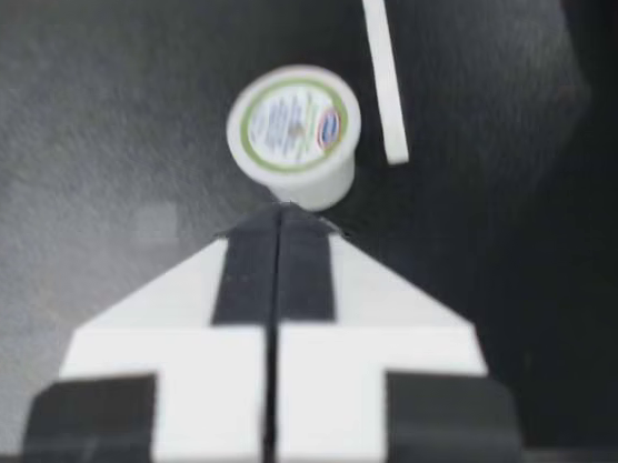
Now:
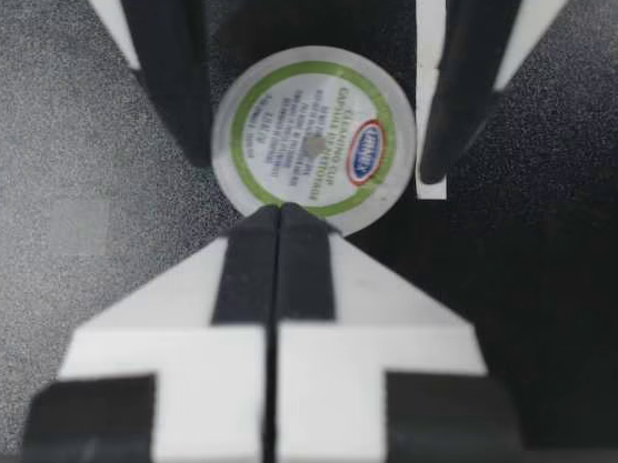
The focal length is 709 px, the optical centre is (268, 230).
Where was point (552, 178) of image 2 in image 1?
[474, 136]
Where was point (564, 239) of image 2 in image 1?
[487, 174]
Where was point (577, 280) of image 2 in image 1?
[501, 200]
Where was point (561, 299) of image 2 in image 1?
[491, 214]
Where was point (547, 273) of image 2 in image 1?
[479, 199]
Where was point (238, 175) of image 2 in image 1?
[248, 157]
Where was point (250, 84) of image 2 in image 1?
[250, 101]
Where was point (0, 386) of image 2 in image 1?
hidden
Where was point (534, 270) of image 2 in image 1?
[469, 198]
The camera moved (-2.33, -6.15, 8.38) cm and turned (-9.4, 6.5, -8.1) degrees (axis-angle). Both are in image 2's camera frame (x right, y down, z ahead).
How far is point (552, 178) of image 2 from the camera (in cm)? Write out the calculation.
In image 1: (474, 136)
Lens distortion: small
With the camera's turn undone = (474, 136) rotated by (9.4, -6.5, 8.1) degrees = (414, 43)
Disparity in x = 414 - 552 = -138 px
Pixels from centre = 414 - 268 = 146 px
Depth = (focal length * move right - pixels from centre * move ahead) / disparity = (709 * (-2.33) - 146 * 8.38) / (-138) = (-1651.97 - 1223.48) / (-138) = -2875.45 / (-138) = 20.8 cm
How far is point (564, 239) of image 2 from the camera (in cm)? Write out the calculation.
In image 1: (487, 174)
Lens distortion: small
With the camera's turn undone = (487, 174) rotated by (9.4, -6.5, 8.1) degrees = (419, 84)
Disparity in y = 84 - 239 = -155 px
Pixels from centre = 84 - 230 = -146 px
Depth = (focal length * move down - pixels from centre * move ahead) / disparity = (709 * (-6.15) - (-146) * 8.38) / (-155) = (-4360.35 - (-1223.48)) / (-155) = -3136.87 / (-155) = 20.2 cm
